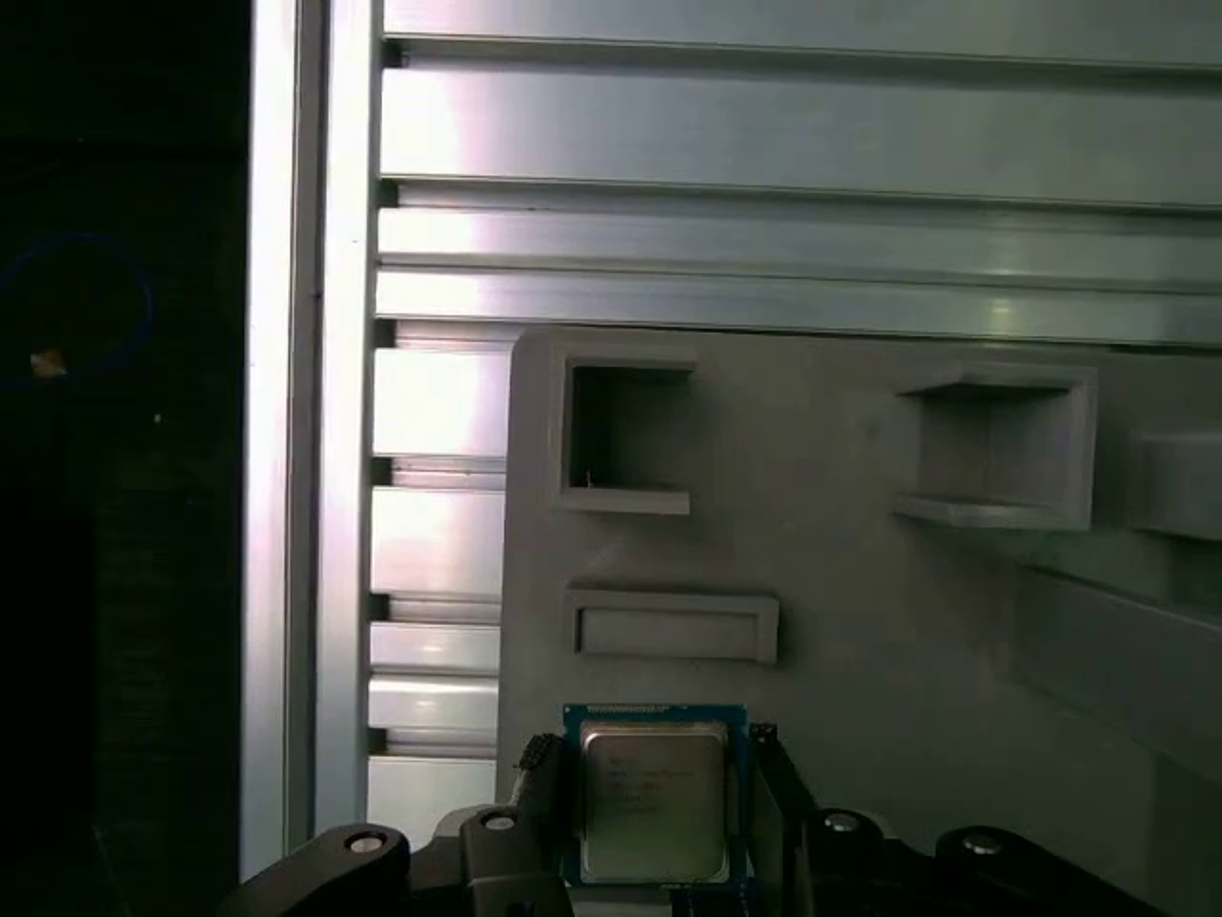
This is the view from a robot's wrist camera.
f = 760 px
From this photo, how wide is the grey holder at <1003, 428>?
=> Roughly 0.046m.
